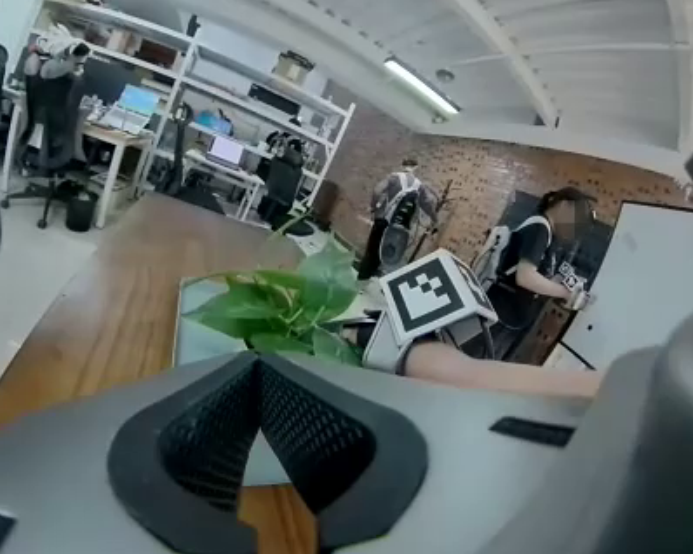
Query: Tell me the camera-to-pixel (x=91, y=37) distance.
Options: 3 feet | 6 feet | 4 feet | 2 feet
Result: 4 feet
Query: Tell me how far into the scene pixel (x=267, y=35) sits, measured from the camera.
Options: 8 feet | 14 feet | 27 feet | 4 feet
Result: 8 feet
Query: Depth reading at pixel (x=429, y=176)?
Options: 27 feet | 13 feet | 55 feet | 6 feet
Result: 13 feet
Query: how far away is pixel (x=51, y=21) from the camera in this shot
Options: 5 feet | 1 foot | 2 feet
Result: 2 feet
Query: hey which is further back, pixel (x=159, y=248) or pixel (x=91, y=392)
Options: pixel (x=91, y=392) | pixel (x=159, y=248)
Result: pixel (x=159, y=248)
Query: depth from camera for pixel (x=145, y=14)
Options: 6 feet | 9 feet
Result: 6 feet
